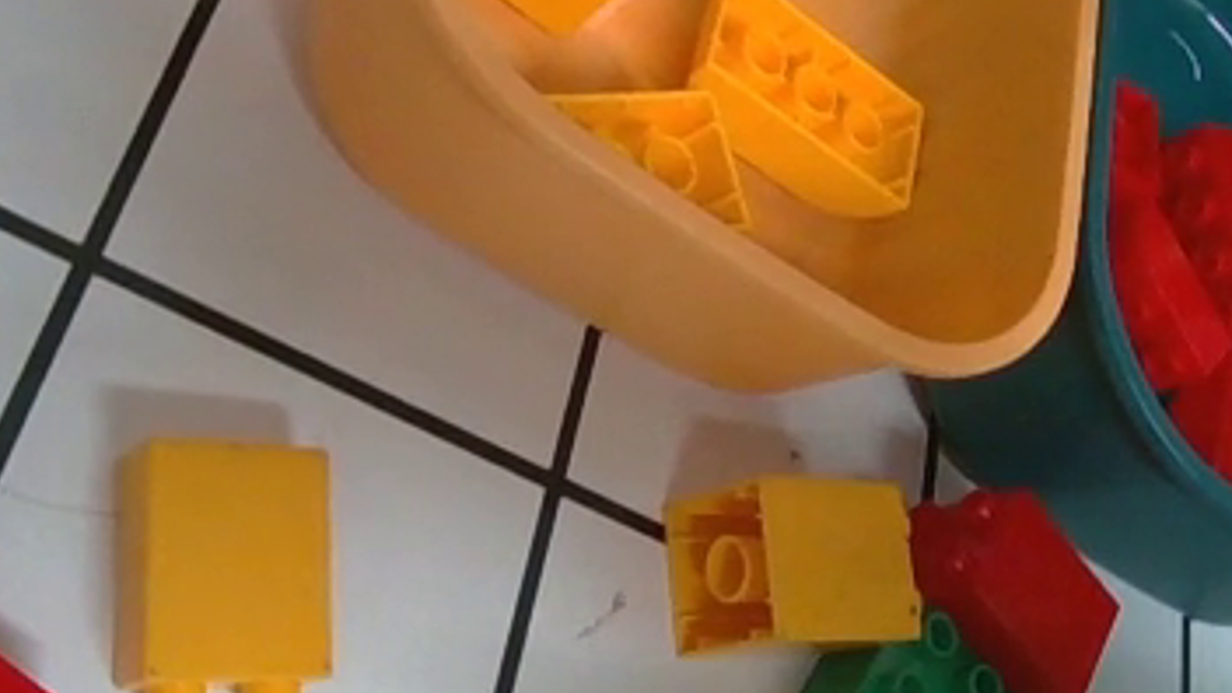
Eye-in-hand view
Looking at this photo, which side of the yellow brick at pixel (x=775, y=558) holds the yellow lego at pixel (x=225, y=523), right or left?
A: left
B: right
A

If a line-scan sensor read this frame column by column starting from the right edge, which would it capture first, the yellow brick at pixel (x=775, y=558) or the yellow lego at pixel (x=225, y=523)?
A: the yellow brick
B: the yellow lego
A

